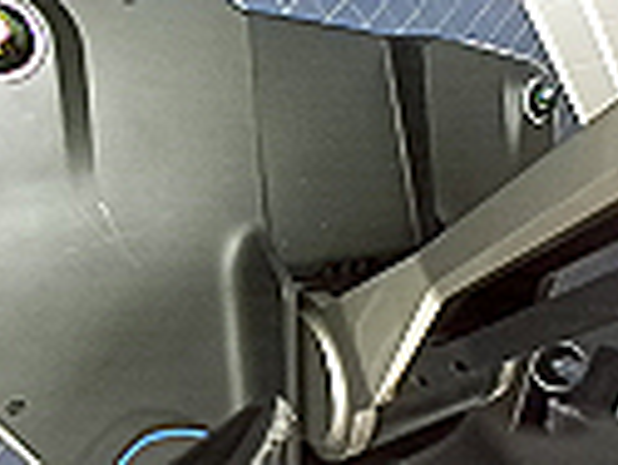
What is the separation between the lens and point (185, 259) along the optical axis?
1.095 ft

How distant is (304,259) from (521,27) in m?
0.81

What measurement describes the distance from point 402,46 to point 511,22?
22.63 inches

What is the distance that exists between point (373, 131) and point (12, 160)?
0.32m

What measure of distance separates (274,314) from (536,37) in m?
0.93

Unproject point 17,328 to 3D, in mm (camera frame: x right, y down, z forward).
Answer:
(-182, 61, 284)

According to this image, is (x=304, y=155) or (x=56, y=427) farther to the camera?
(x=304, y=155)

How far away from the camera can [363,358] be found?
11.45 inches

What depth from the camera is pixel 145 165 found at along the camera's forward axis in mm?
323

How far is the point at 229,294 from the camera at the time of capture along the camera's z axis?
34.5 cm

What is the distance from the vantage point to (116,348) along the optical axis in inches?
12.21

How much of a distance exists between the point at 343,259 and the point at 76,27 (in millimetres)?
279

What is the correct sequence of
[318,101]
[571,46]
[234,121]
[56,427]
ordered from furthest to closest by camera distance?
[571,46] > [318,101] > [234,121] > [56,427]

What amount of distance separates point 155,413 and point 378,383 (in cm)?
16.2

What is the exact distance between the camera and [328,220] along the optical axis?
0.43m

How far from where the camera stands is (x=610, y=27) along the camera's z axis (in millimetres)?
854

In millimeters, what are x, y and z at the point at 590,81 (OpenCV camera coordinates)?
(613, -329, 941)

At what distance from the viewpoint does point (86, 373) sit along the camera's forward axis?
0.30 metres

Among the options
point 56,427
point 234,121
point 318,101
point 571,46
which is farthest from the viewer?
point 571,46

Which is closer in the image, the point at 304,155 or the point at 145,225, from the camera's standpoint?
the point at 145,225

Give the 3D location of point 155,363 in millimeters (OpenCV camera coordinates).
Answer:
(-110, 94, 321)

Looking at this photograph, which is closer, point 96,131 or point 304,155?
point 96,131

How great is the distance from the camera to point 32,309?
0.29m
